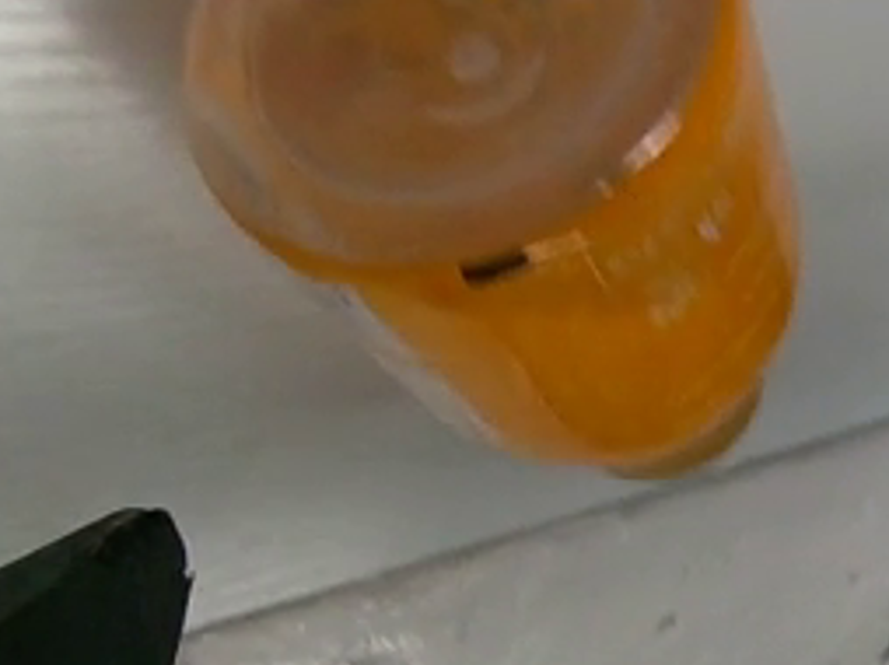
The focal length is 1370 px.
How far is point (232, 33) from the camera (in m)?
0.151
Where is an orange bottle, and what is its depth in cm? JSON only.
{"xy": [502, 124], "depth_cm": 13.9}
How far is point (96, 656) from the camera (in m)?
0.127
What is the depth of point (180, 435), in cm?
21.5
